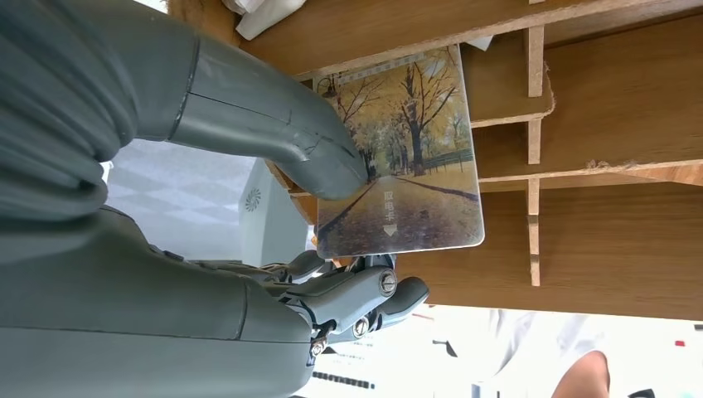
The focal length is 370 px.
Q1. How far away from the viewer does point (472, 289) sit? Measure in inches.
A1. 8.0 in

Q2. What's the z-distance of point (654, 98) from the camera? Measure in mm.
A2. 124 mm

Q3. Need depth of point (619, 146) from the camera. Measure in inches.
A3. 4.9 in

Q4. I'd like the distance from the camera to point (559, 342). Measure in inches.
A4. 27.2 in

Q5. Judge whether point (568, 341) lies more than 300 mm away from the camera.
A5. Yes

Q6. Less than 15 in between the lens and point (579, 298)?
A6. Yes

